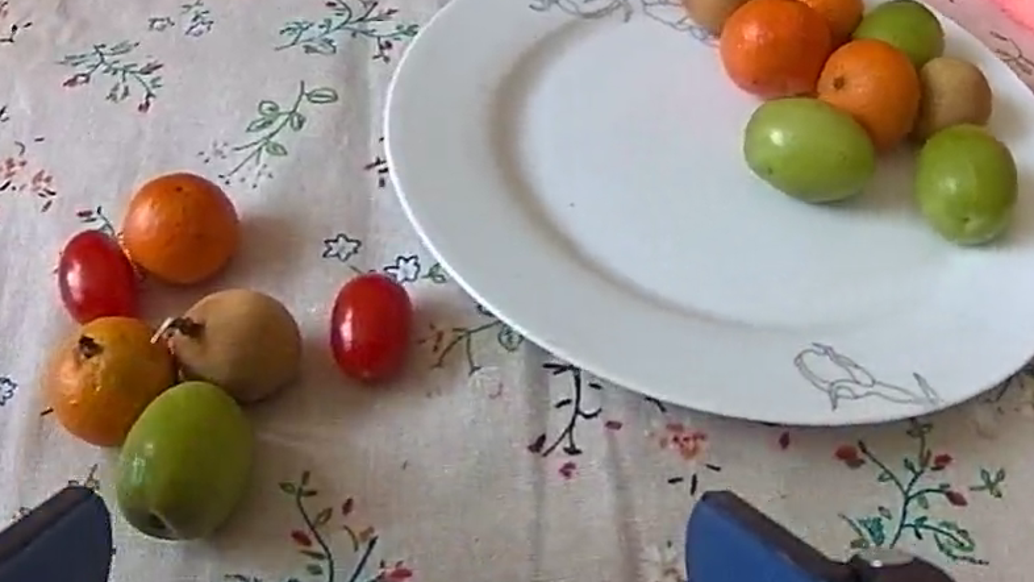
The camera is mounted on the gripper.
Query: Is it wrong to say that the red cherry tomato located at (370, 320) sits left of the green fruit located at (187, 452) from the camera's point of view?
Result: yes
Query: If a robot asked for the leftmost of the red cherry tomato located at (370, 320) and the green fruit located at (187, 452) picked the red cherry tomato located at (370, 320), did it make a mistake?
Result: yes
